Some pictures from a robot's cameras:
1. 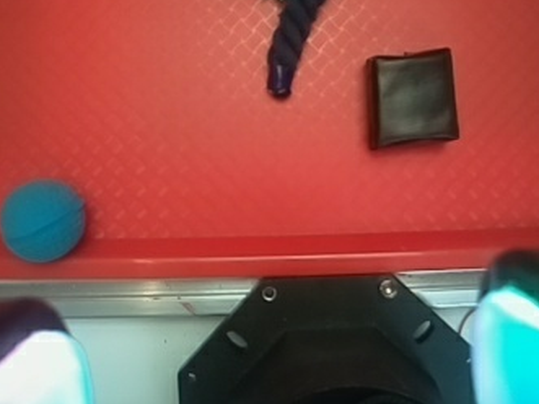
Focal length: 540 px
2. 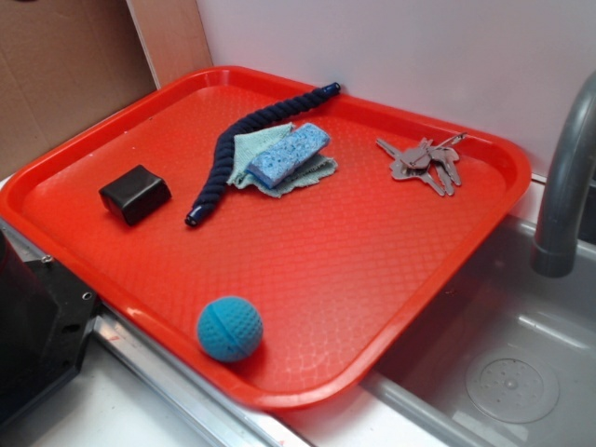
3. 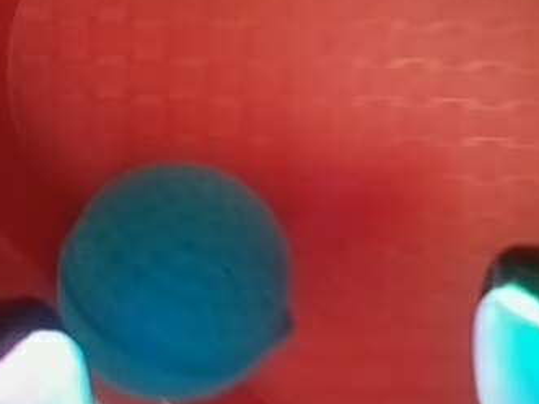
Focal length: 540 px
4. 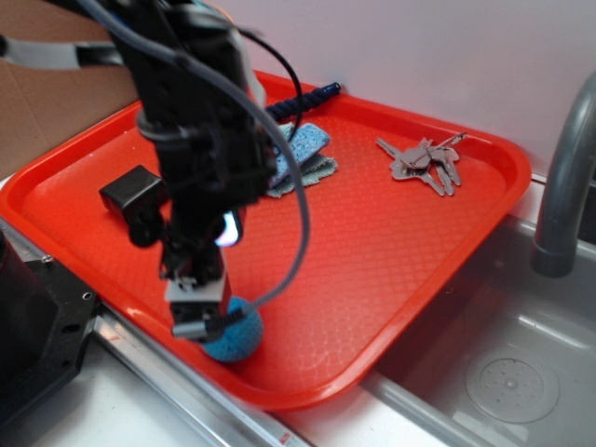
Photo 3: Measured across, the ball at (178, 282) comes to 3.6 cm.
